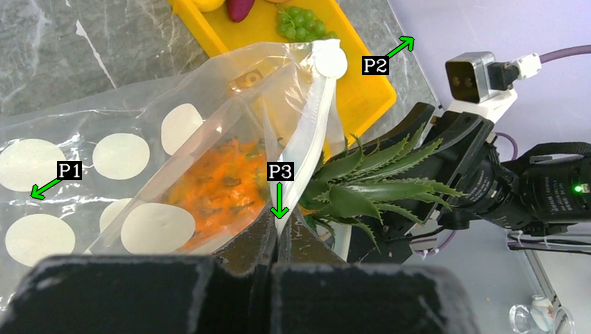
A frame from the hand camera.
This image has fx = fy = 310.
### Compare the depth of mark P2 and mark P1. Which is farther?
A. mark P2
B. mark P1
A

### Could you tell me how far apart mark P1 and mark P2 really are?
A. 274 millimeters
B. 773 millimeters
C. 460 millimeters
B

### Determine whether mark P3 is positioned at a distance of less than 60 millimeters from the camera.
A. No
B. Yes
A

